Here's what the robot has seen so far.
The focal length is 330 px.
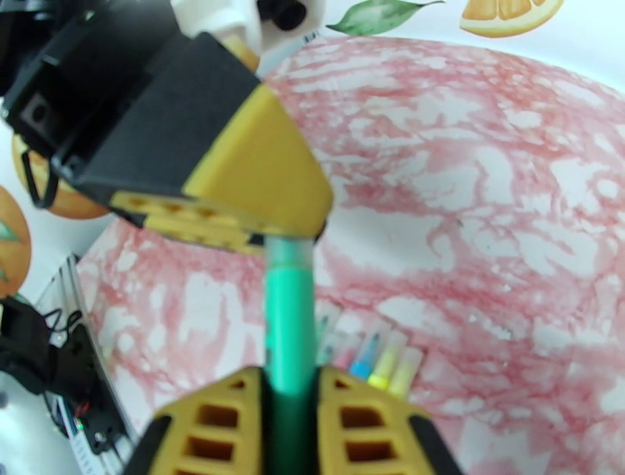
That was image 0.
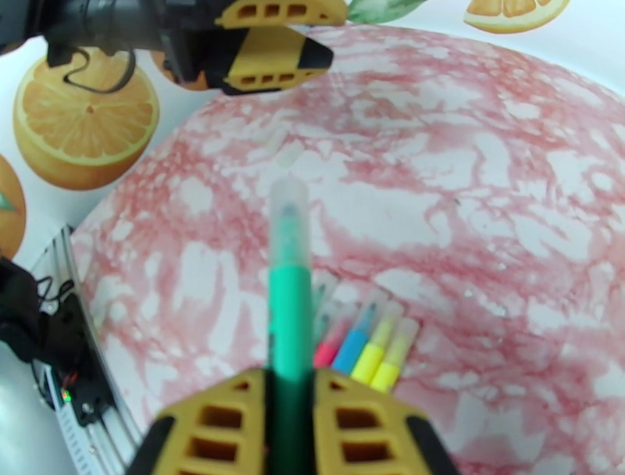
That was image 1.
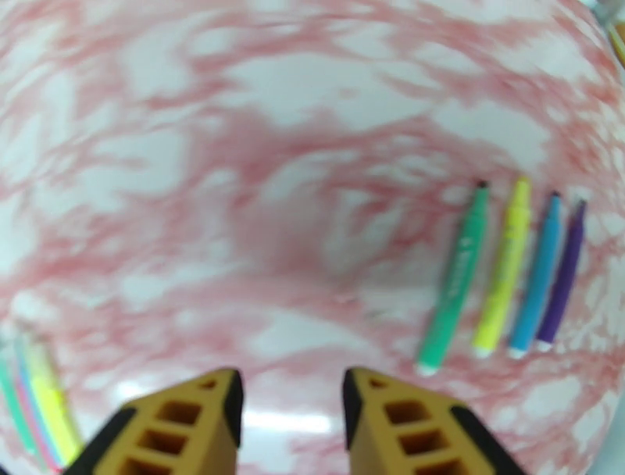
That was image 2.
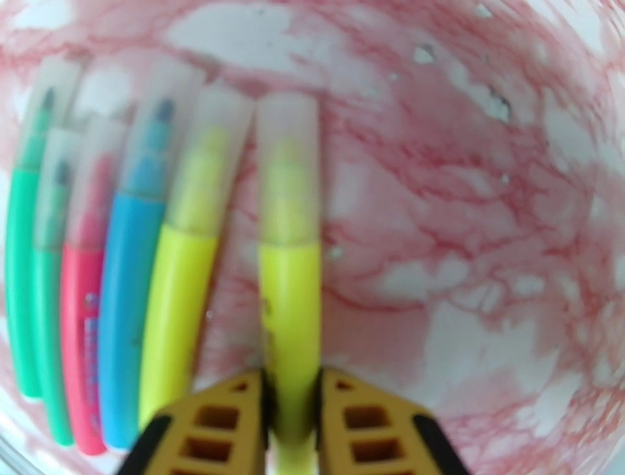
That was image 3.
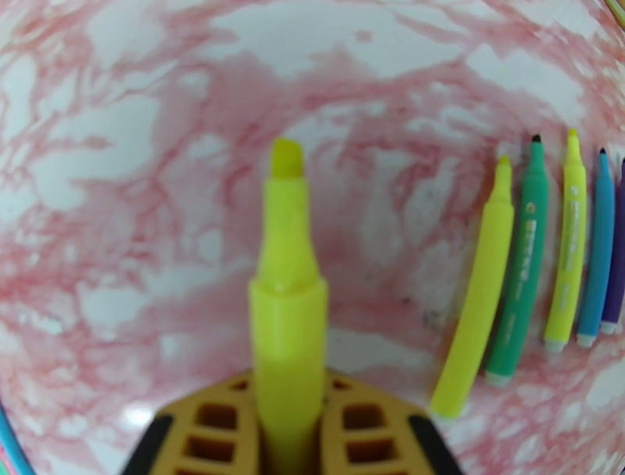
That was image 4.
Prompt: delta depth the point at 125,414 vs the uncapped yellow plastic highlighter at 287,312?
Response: approximately 6 cm

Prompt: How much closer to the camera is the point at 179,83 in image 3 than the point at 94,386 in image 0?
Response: 21 cm

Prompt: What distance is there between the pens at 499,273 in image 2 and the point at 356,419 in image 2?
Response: approximately 15 cm

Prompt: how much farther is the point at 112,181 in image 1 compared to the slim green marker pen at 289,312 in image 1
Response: approximately 47 cm

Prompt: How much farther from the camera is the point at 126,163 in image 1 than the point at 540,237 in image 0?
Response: 36 cm

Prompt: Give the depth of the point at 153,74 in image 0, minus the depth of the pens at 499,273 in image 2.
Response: -9 cm

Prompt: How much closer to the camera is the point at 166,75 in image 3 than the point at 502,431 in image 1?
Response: 6 cm

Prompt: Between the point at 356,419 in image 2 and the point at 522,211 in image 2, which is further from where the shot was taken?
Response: the point at 522,211 in image 2

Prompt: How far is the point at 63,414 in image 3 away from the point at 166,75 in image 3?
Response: approximately 13 cm

